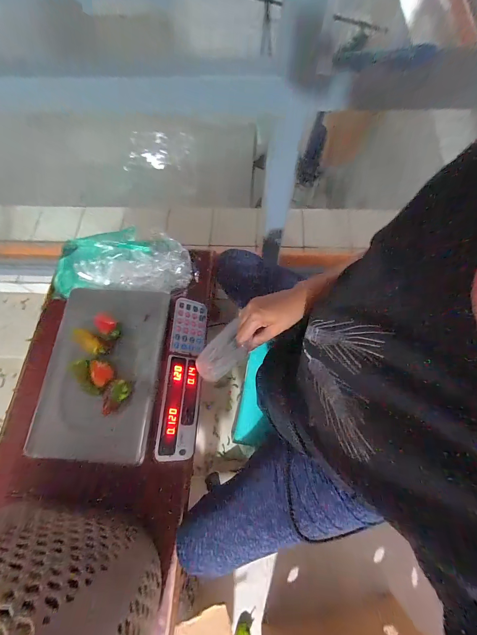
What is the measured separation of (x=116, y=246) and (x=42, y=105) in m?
0.287

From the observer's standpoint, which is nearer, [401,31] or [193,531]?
[401,31]

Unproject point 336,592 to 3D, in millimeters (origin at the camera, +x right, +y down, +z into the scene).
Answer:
(313, 882, 824)

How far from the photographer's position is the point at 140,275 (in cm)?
60.5

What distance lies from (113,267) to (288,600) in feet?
3.771

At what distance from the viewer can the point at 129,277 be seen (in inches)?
23.49

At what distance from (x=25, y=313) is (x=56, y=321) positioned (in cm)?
65.7

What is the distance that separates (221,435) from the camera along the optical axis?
3.144 ft

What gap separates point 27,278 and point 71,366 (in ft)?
2.842

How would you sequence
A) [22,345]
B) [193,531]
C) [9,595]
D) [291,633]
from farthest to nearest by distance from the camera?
[22,345] > [291,633] > [193,531] > [9,595]

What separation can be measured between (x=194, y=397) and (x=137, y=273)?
0.317 meters

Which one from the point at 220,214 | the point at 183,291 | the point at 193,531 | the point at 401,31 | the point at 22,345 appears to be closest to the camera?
the point at 401,31

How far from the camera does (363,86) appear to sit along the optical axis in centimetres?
46.2

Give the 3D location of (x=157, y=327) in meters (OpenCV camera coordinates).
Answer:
(-0.175, 0.021, 0.558)

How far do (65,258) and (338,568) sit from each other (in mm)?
1295

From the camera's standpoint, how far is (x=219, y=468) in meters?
0.904

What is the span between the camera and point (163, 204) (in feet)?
4.357

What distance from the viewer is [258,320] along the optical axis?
391 mm

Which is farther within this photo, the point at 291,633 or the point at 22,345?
the point at 22,345

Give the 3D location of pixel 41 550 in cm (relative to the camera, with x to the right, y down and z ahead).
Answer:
(-26.4, 31.3, 34.5)

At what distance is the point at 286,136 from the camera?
0.615 meters

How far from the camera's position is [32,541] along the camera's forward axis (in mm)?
356
